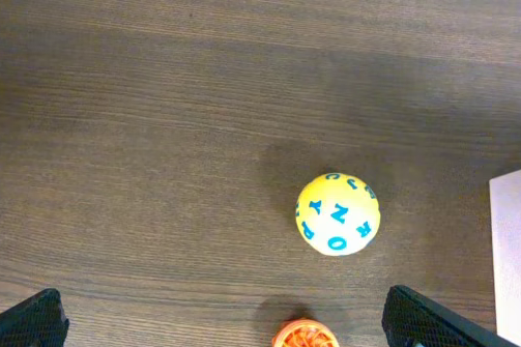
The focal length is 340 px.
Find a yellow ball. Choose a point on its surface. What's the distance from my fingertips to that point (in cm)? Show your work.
Where the fingertips would meet: pixel (224, 306), depth ≈ 9.5 cm
Yellow ball: pixel (338, 215), depth ≈ 24.5 cm
Forward = object depth − fingertip depth = 24.5 − 9.5 = 15.0 cm
Right of the fingertips ≈ 8.1 cm
Down from the fingertips ≈ -1.3 cm
Total distance = √(forward² + right² + down²) = √(15.0² + 8.1² + (-1.3)²) = 17.1 cm
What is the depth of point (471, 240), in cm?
30.4
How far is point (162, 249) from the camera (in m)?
0.301
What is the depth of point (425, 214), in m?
0.310
